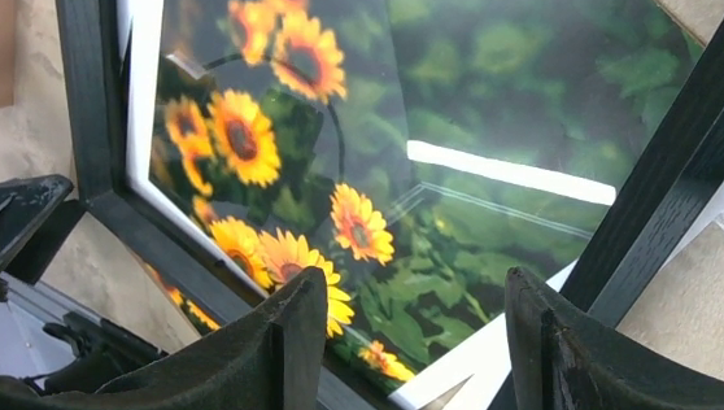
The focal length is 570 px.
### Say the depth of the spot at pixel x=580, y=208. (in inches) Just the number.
8.2

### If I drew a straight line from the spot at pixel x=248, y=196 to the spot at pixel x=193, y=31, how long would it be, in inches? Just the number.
3.7

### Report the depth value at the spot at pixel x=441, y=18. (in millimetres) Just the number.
215

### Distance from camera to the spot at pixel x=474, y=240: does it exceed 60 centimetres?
No.

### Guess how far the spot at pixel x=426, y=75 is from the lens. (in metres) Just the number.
0.229

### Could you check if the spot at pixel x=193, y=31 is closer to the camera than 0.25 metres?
No.

